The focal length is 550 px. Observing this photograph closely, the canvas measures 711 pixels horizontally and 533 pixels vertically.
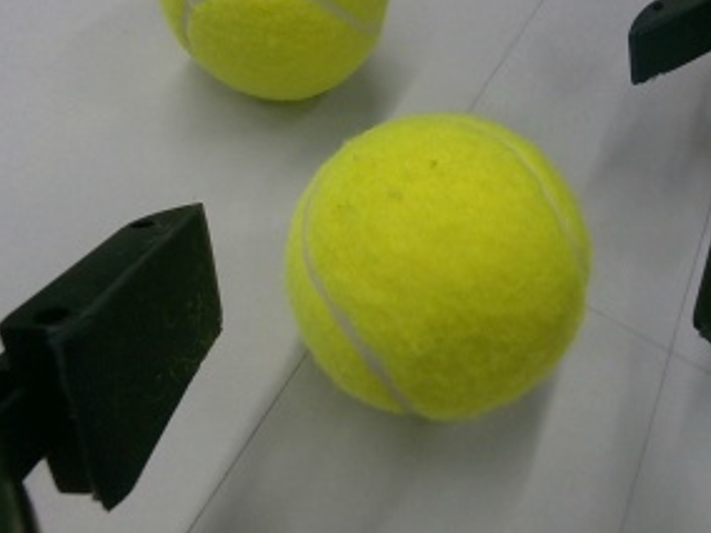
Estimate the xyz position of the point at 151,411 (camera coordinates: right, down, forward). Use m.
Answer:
(-0.028, 0.021, 0.080)

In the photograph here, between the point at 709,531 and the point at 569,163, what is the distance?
12.2 centimetres

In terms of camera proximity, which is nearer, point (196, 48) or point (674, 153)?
point (196, 48)

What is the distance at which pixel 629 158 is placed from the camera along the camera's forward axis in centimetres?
19.1

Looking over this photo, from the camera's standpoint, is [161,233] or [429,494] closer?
[161,233]

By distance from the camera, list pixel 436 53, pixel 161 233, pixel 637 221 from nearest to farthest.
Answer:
pixel 161 233 < pixel 637 221 < pixel 436 53

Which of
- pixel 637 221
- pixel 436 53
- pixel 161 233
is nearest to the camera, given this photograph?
pixel 161 233

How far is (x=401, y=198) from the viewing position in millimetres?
95

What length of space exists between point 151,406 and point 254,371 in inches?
2.45

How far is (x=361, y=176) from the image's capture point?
100 mm

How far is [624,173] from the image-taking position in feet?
0.62

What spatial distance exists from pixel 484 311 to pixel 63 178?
5.15 inches

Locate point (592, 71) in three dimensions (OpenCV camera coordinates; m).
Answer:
(0.097, -0.080, 0.213)

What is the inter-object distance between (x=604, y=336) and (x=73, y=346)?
14.0 centimetres

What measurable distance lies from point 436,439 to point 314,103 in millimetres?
117

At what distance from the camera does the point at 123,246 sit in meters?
0.08

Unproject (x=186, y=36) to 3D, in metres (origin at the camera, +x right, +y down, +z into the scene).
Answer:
(-0.046, -0.063, 0.157)

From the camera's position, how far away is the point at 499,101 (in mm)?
199

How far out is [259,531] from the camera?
0.12 meters

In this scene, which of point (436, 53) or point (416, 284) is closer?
point (416, 284)

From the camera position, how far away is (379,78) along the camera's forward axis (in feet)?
0.65

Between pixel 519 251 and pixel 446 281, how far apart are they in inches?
0.56

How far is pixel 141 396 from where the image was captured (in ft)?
0.26
